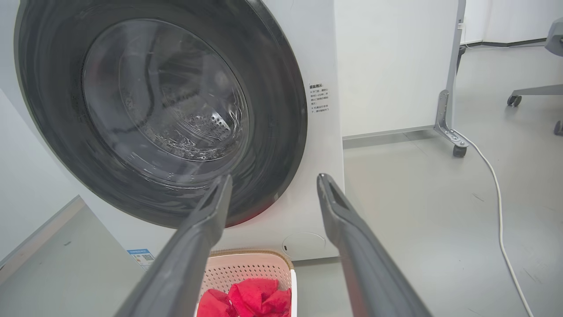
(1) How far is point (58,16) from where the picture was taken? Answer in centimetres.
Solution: 29.1 centimetres
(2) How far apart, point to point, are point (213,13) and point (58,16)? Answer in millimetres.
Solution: 230 millimetres
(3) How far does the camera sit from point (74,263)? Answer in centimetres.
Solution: 83.2 centimetres
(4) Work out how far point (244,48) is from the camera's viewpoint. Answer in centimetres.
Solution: 31.9 centimetres
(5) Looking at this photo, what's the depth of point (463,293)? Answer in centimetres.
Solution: 46.7 centimetres
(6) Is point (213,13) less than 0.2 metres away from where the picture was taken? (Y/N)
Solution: N
